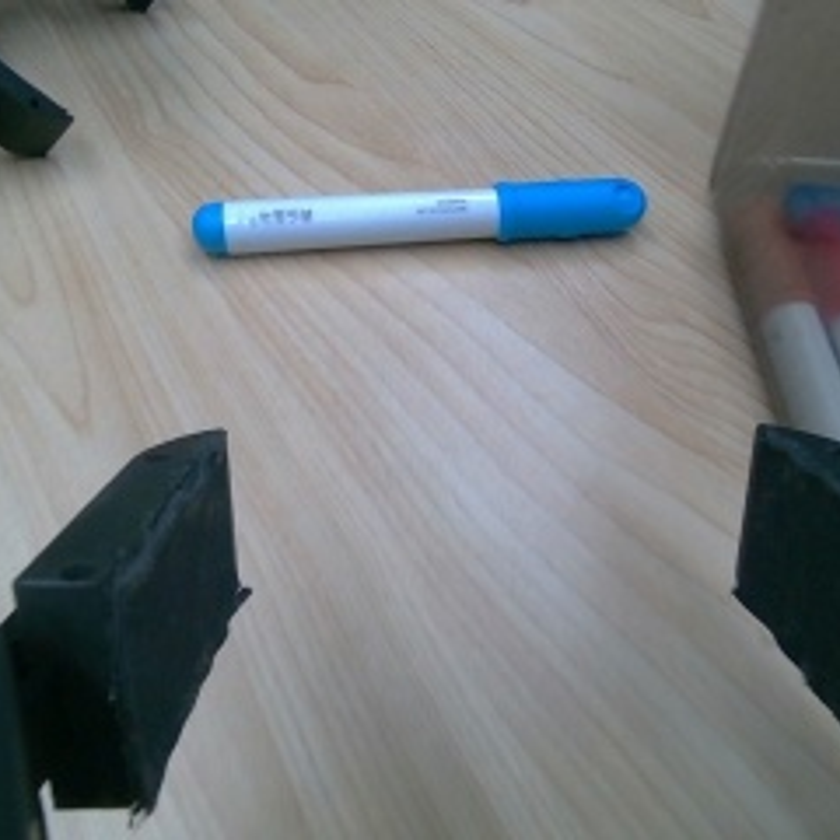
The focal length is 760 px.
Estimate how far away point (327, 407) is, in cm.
19.9
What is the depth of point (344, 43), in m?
0.294
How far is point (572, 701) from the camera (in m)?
0.161
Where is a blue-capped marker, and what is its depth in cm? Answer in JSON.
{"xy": [544, 208], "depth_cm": 22.6}
